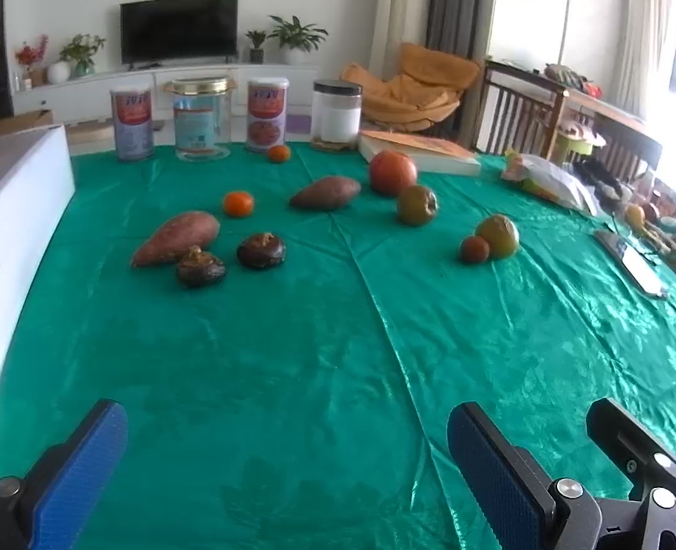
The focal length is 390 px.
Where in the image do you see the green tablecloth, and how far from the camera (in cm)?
(291,367), 26.2 cm

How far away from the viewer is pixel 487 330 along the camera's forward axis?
323mm

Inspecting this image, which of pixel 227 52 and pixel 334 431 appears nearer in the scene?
pixel 334 431

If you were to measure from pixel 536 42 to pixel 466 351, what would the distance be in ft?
9.691

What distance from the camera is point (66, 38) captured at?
1.966m

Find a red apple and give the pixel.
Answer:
[393, 171]

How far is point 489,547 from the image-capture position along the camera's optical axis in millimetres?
171

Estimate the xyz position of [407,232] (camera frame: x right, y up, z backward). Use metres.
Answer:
(0.080, 0.049, -0.443)

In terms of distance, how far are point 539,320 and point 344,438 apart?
23.5 cm

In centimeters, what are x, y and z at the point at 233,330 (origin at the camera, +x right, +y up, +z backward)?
(-7.8, -4.1, -28.1)

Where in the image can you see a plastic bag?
[550, 177]

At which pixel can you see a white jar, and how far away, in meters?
(336, 112), 0.601 meters

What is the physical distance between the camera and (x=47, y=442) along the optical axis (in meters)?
0.173

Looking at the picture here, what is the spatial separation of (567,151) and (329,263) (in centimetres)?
204.9

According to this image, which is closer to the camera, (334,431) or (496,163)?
(334,431)

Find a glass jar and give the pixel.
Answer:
(200, 117)

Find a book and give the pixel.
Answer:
(420, 152)

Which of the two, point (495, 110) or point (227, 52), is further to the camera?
point (227, 52)

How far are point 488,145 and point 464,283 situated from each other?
234.1 centimetres

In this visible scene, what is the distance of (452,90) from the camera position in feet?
6.945

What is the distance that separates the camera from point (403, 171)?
0.490 metres

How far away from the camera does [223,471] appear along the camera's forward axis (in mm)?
191

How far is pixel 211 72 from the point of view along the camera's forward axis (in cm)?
239.7
